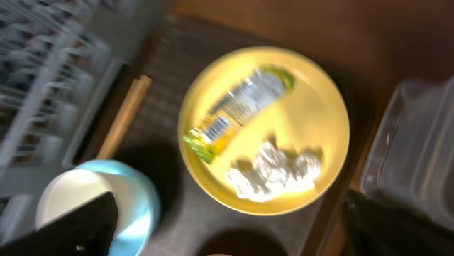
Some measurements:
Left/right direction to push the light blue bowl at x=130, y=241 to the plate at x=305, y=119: right.
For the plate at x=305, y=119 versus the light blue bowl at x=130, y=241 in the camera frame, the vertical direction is up.
